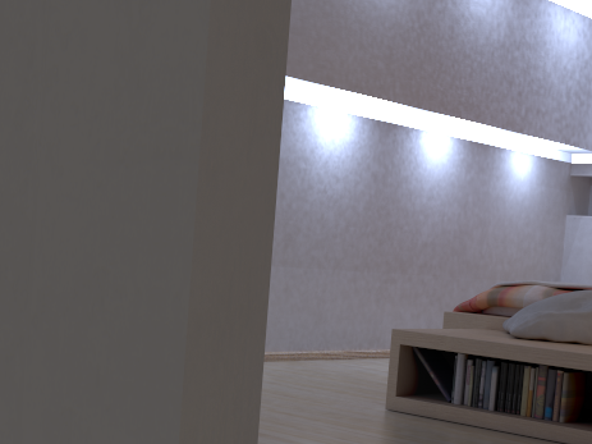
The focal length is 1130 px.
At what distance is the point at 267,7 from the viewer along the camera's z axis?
2226mm

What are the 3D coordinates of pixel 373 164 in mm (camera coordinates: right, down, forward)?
(425, -310, 6255)

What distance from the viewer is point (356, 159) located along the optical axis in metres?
6.14

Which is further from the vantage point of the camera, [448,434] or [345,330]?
[345,330]

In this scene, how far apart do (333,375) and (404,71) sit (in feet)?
5.72

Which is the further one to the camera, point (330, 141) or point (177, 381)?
point (330, 141)

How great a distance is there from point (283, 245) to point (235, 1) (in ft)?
11.9

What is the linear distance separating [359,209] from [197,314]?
162 inches

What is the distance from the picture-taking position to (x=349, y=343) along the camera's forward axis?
20.2 feet

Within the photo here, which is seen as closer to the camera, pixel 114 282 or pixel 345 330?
pixel 114 282

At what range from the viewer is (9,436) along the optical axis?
2.46 meters

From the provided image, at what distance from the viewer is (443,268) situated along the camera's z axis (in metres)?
6.79

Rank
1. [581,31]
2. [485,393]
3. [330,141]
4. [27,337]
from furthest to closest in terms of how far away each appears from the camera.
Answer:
1. [581,31]
2. [330,141]
3. [485,393]
4. [27,337]

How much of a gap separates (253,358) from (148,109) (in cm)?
53

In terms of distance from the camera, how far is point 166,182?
2163 millimetres

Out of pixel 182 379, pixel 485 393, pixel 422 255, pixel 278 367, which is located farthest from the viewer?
pixel 422 255

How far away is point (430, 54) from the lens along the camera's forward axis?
6.21m

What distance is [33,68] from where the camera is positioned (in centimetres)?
247

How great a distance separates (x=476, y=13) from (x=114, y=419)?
4.77 meters

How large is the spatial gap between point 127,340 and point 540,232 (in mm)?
5740

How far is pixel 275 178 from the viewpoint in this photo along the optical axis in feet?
7.42

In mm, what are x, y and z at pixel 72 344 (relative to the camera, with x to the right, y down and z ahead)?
(-463, 254, 2328)

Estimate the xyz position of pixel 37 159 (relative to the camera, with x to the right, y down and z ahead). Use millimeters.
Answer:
(-554, -133, 2447)
